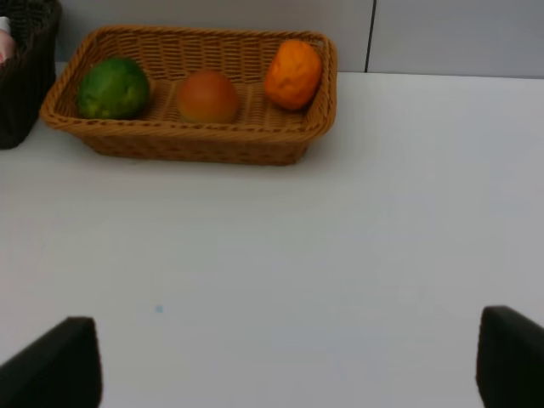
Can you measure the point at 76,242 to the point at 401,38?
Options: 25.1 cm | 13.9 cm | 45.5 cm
45.5 cm
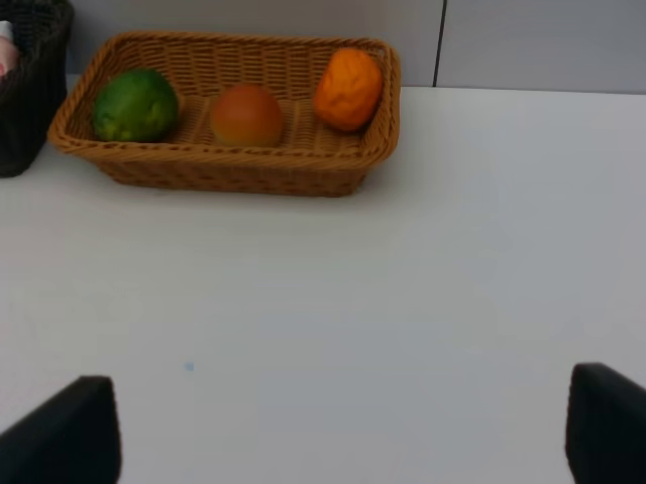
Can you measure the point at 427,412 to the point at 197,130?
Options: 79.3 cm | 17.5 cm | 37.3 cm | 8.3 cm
37.3 cm
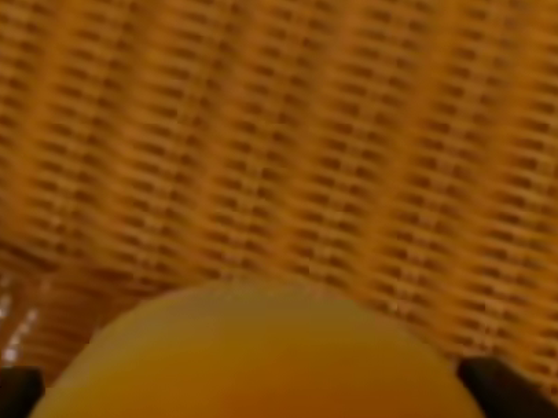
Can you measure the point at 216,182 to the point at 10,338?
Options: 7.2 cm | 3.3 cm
7.2 cm
